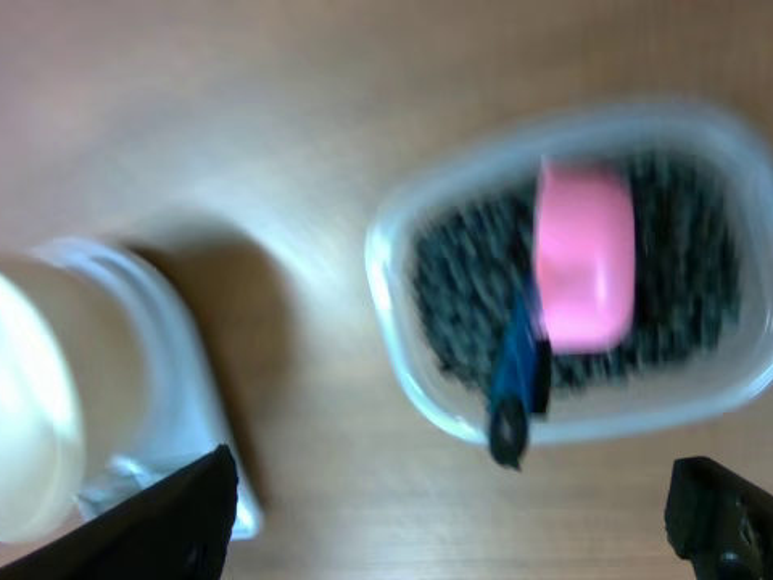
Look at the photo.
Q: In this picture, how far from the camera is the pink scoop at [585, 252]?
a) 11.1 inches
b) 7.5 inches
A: b)
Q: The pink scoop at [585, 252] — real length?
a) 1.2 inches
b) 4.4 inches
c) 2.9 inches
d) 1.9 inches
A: c)
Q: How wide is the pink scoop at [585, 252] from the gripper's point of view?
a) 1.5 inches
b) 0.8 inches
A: a)
